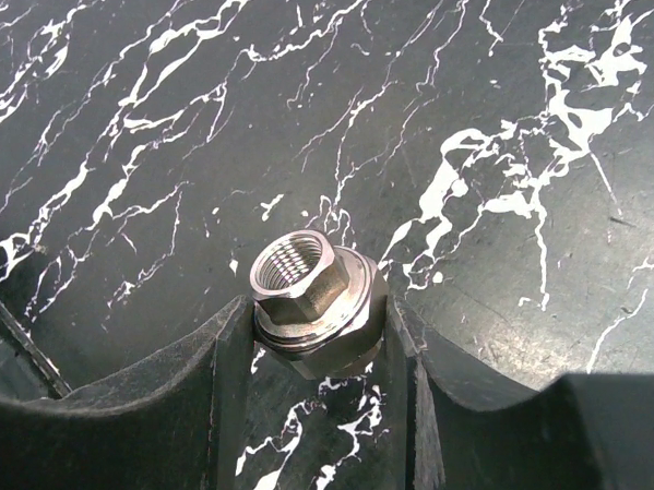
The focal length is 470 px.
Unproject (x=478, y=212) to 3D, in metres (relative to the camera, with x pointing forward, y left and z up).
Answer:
(0.204, -0.066, 0.014)

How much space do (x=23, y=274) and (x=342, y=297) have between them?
0.227 m

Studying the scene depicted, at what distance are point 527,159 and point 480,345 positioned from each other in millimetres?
85

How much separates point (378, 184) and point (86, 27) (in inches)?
10.53

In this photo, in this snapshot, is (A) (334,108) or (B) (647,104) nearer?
(B) (647,104)

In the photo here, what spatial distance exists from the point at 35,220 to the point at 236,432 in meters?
0.229

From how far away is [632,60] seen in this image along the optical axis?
8.22 inches

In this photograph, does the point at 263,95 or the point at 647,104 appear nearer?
the point at 647,104

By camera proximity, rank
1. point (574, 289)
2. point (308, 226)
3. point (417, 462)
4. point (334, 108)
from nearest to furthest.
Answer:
point (417, 462) → point (574, 289) → point (308, 226) → point (334, 108)

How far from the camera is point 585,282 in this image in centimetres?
18.0

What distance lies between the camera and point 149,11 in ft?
1.095

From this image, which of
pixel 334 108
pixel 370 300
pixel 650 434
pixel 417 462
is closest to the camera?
pixel 650 434

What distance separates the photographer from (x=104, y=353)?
23.7 cm

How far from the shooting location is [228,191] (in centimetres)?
25.1

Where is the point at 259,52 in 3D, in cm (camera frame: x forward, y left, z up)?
(28.4, 4.0, 11.4)

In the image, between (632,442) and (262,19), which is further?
(262,19)

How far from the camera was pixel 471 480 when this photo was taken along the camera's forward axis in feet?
0.200

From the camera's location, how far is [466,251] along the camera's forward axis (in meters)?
0.199

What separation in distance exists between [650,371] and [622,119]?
0.107 m

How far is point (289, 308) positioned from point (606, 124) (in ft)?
0.543

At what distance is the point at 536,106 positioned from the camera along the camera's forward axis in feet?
0.705

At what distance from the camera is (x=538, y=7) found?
0.235 metres

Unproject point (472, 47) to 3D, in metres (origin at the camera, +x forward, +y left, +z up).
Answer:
(0.238, -0.074, 0.100)
